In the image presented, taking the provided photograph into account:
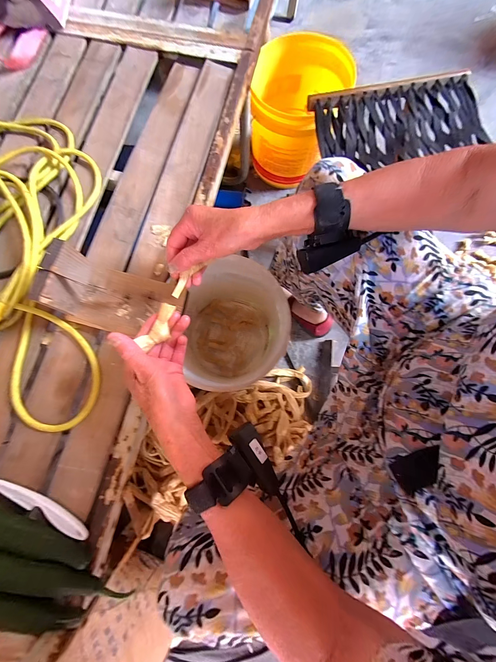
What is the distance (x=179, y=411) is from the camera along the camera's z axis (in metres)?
0.25

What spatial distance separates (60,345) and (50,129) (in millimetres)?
388

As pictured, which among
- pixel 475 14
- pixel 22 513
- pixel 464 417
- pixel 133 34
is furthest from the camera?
pixel 475 14

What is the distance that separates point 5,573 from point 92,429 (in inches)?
6.34

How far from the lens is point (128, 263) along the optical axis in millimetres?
370

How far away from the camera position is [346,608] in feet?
0.69

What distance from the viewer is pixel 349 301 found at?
36.6 cm

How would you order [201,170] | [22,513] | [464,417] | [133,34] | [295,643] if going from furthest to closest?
1. [133,34]
2. [201,170]
3. [22,513]
4. [464,417]
5. [295,643]

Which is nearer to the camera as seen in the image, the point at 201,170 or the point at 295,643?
the point at 295,643

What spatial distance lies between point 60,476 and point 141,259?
0.32 meters

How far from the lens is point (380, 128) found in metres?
0.50

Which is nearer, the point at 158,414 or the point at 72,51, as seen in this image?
the point at 158,414

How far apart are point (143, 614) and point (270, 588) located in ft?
1.59

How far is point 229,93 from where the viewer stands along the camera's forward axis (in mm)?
430

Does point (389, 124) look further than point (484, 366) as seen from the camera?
Yes

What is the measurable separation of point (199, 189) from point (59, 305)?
0.27m

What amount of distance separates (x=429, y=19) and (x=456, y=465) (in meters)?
1.51

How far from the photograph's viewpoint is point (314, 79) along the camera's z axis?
2.242 feet

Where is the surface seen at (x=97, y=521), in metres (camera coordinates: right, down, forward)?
(-0.196, 0.244, 0.320)

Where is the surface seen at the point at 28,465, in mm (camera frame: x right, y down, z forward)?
(-291, 176, 320)

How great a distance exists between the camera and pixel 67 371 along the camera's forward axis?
34.2 centimetres

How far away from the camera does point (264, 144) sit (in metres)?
0.67

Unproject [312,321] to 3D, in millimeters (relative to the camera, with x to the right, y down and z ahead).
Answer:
(158, -25, 654)
